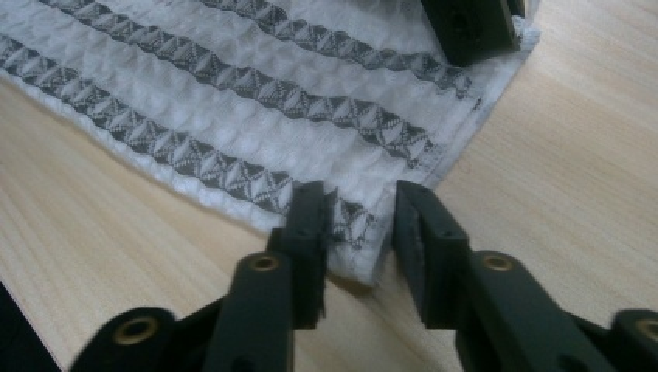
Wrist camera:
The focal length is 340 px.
* **nearest pick (the cloth at (233, 109), the spot at pixel (163, 352)):** The spot at pixel (163, 352)
* **nearest pick (the spot at pixel (219, 354), the spot at pixel (564, 86)):** The spot at pixel (219, 354)
* **nearest pick (the spot at pixel (613, 19), the spot at pixel (290, 106)):** The spot at pixel (290, 106)
